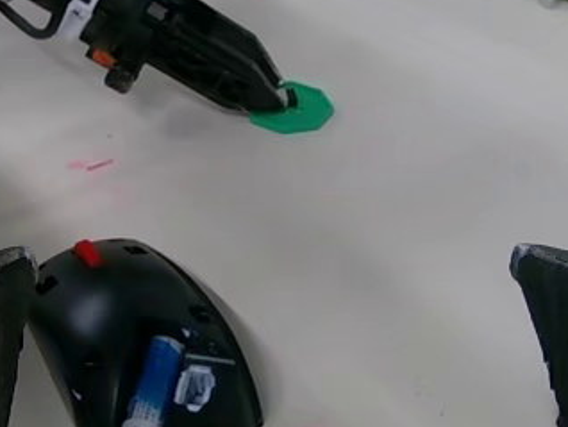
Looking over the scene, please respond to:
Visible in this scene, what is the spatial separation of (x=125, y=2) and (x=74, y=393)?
187 mm

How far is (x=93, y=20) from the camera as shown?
319mm

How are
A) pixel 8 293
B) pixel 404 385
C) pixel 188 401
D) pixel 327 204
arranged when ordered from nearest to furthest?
1. pixel 8 293
2. pixel 188 401
3. pixel 404 385
4. pixel 327 204

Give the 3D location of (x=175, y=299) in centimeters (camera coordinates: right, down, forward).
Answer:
(-3.6, 2.8, 23.0)

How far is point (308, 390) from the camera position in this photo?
0.785ft

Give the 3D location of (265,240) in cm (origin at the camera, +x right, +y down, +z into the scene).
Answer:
(-0.9, 1.1, 29.6)

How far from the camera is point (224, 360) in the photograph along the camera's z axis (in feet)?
0.710

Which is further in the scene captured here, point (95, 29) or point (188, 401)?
point (95, 29)

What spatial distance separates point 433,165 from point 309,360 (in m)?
0.137

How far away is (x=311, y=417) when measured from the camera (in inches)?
9.09

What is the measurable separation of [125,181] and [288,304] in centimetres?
10.6

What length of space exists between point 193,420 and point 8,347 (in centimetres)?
12.6

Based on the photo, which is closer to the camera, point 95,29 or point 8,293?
point 8,293

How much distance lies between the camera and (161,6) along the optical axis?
12.80 inches

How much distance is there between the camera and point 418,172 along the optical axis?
34.1 cm

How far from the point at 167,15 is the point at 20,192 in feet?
0.355

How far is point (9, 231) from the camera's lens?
0.291 meters

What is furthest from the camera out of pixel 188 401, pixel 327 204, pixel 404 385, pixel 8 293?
pixel 327 204

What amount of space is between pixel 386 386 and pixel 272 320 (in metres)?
0.048

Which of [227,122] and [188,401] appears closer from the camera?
[188,401]

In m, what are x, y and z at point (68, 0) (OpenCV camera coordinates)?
(-0.101, -0.099, 0.318)

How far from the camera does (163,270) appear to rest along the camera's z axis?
0.242 metres

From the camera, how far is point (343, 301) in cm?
27.2
